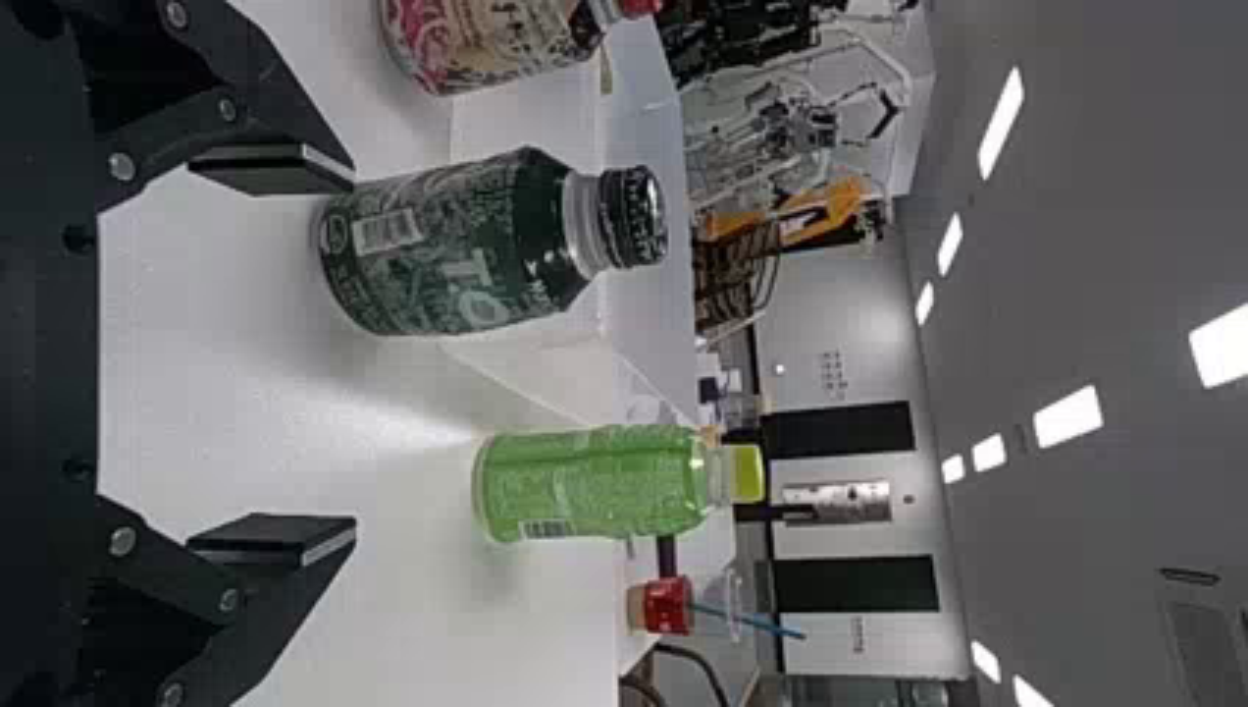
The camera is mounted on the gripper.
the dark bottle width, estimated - 62 mm
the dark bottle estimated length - 137 mm
